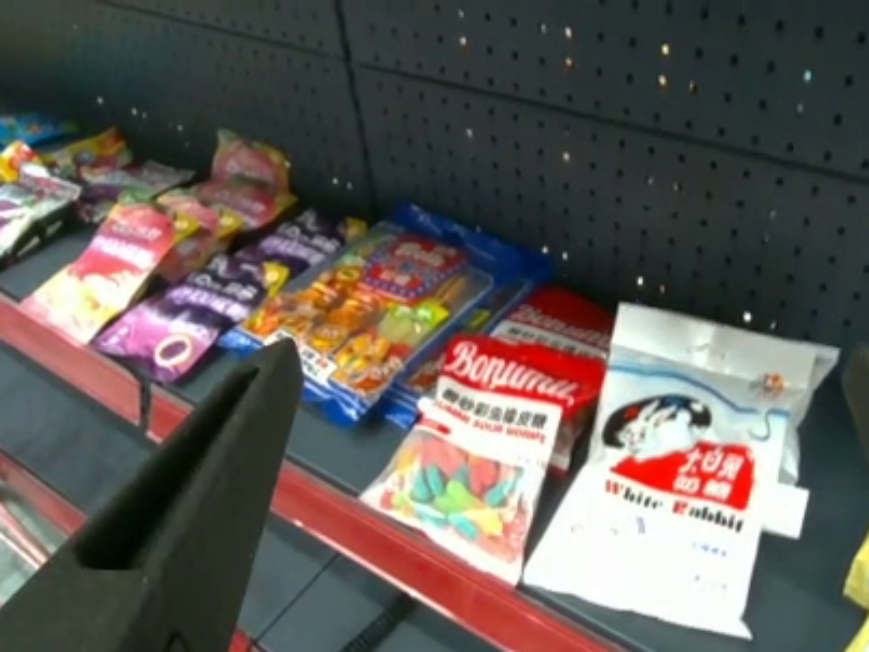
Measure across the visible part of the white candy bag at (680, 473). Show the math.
True size ≈ 20.5 cm
Edge pixels: (646, 614), (717, 324)
Apparent size = √((717 - 646)² + (614 - 324)²) = 299 px
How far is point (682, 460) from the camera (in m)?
0.451
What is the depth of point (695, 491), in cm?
44.0
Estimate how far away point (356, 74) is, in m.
0.632
